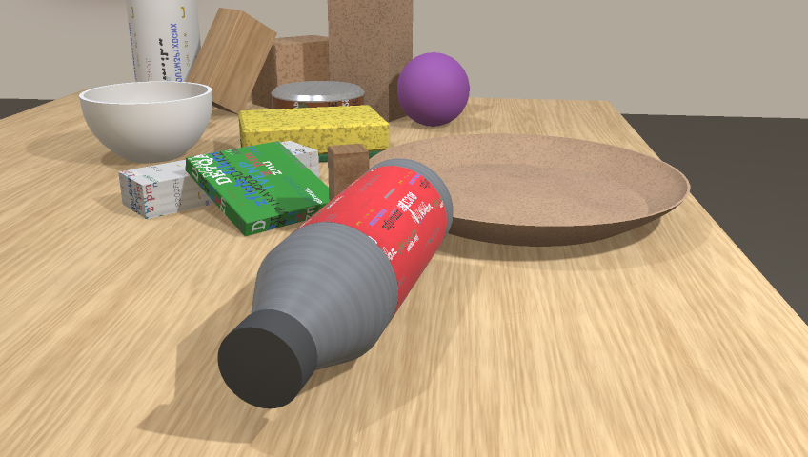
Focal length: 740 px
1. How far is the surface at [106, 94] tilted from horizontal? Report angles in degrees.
87
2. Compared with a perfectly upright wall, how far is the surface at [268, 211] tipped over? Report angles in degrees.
70
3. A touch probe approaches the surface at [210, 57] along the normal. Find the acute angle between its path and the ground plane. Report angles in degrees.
32
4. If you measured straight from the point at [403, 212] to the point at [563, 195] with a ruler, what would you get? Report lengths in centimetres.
19.0
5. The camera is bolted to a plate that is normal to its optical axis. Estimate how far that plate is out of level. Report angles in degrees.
69
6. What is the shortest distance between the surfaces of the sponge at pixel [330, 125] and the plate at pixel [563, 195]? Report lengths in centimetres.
4.1
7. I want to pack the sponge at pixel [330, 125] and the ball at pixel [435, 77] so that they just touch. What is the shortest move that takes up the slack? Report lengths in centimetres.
4.1
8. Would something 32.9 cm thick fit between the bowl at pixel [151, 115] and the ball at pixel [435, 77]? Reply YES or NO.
NO
